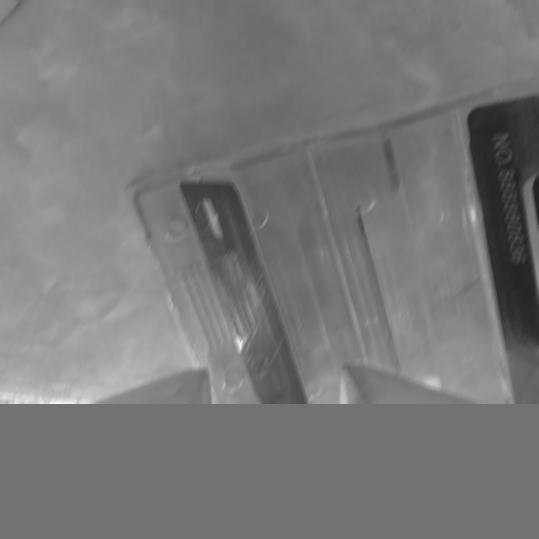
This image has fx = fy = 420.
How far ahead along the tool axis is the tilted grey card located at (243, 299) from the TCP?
The tilted grey card located at (243, 299) lies ahead of the gripper tips, along the gripper axis, by 2 inches.

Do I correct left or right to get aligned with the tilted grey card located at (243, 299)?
Relative to the end effector, the tilted grey card located at (243, 299) falls on the left.

